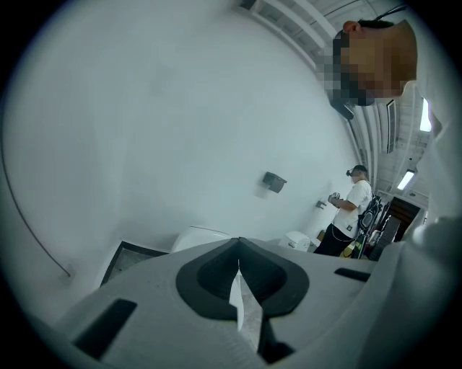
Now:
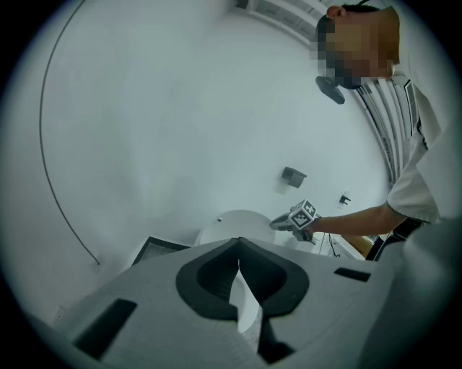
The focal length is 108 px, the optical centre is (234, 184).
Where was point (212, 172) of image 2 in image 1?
[191, 174]
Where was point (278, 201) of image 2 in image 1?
[257, 205]
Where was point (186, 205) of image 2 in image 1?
[162, 208]
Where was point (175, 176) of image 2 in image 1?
[151, 175]
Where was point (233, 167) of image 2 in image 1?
[214, 169]
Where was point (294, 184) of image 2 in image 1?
[275, 189]
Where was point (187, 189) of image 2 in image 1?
[163, 190]
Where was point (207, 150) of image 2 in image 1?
[187, 150]
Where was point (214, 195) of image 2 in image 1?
[192, 198]
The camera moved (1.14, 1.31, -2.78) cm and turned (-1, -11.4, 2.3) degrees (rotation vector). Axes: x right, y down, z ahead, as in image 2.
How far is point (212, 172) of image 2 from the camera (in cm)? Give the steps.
In image 1: (191, 174)
Lens distortion: small
With the camera's turn undone = (191, 174) rotated by (1, 11.4, -2.3) degrees = (214, 174)
Parallax in x = 214 - 212 = 2 px, too small to triangulate
Estimated depth: about 78.8 cm
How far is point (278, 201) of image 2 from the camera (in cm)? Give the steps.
In image 1: (257, 205)
Lens distortion: small
With the camera's turn undone = (257, 205) rotated by (1, 11.4, -2.3) degrees = (282, 203)
Parallax in x = 282 - 278 = 4 px, too small to triangulate
Estimated depth: about 96.1 cm
